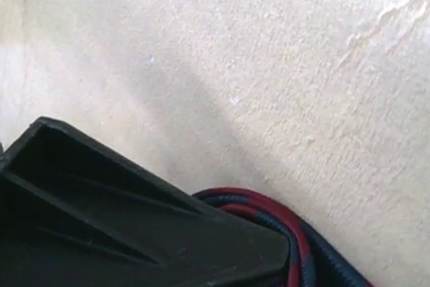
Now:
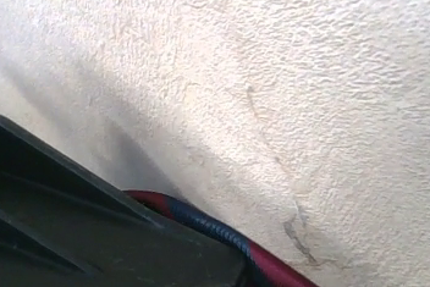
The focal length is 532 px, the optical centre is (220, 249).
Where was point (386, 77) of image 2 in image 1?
out of view
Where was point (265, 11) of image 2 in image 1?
out of view
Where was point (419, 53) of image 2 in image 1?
out of view
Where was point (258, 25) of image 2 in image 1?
out of view
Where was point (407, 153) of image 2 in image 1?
out of view
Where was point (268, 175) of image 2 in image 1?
out of view
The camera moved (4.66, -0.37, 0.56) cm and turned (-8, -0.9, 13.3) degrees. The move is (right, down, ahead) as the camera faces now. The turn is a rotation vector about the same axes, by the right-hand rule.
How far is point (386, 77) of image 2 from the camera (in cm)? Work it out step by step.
In image 1: out of view, so can't triangulate
Depth by eye ~ 8.0 cm
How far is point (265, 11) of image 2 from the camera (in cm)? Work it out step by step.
In image 1: out of view, so can't triangulate
Depth by eye ~ 9.0 cm
